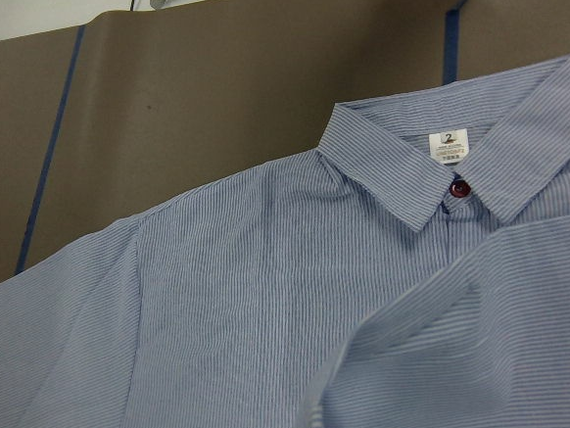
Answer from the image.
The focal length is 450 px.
**In this picture, how far from the camera is the surface at (189, 82)? In inches, please.**
About 17.0 inches

**Camera distance of the surface at (283, 339)? In inches, please.**
About 12.8 inches

**Relative to the camera, is the surface at (194, 62) farther off than the surface at (548, 92)? (Y/N)**
Y

**Camera distance of the surface at (46, 379)? In inches, please.**
About 15.5 inches

**Could you estimate how far the surface at (366, 418) is from the camera? In inches, please.**
About 9.5 inches

**What is the depth value of the surface at (228, 312)? In inches, please.**
About 13.7 inches

**Q: distance between the surface at (228, 312) and the surface at (548, 92)? In inches, please.**
About 10.7 inches

